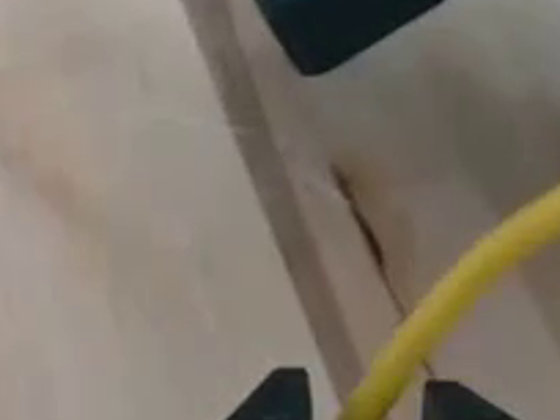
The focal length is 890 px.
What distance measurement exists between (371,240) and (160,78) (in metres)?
0.06

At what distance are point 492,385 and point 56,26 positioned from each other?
0.12 m

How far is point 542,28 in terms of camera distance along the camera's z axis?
209mm

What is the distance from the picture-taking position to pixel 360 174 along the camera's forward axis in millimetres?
179

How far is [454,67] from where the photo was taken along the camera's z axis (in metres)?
0.20

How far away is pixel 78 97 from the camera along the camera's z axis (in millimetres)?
181

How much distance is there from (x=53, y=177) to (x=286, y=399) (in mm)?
90

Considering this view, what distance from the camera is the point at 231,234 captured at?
0.550 ft

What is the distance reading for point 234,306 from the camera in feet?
0.52

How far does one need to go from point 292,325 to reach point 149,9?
0.265 feet

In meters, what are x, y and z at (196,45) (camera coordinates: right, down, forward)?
(-0.018, -0.035, 0.193)

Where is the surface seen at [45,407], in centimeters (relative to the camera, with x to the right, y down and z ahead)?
(-3.9, 3.3, 14.5)

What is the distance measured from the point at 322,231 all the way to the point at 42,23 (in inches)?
2.97

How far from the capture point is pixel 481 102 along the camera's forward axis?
194 millimetres

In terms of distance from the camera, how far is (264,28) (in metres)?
0.20

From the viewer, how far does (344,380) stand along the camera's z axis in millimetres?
154

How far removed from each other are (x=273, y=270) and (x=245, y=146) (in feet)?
0.09

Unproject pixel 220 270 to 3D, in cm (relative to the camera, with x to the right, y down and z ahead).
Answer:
(-1.1, 1.1, 16.3)

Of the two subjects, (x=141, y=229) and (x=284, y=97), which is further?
(x=284, y=97)
